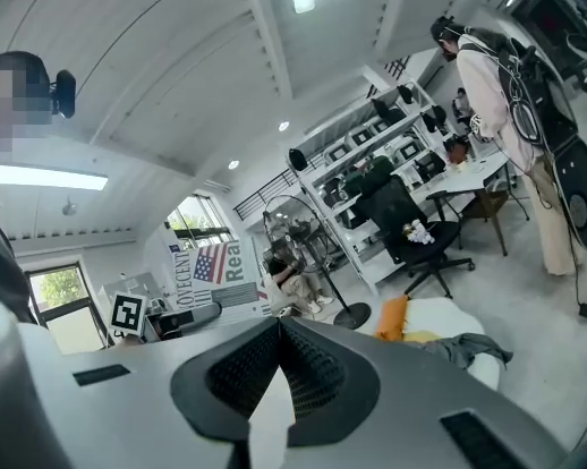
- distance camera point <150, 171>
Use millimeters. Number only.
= 1908
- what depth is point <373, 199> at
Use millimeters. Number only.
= 1581
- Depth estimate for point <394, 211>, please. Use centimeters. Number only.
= 149.6
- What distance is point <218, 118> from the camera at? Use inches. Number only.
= 76.1
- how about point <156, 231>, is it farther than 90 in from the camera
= yes
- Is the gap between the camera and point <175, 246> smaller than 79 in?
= no
